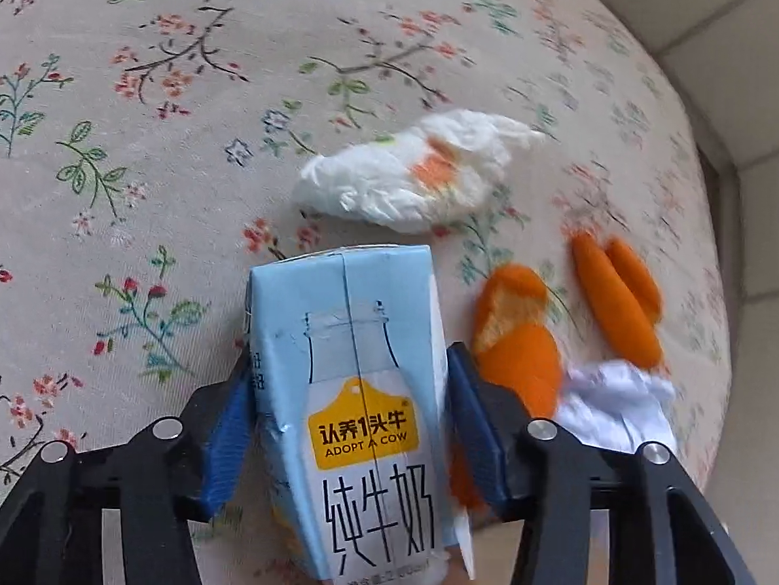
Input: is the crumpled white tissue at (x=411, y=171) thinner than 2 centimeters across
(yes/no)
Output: No
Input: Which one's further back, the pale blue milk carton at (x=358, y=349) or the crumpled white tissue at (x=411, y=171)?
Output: The crumpled white tissue
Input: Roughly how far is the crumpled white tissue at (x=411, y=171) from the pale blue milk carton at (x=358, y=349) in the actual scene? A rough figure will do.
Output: 6 centimeters
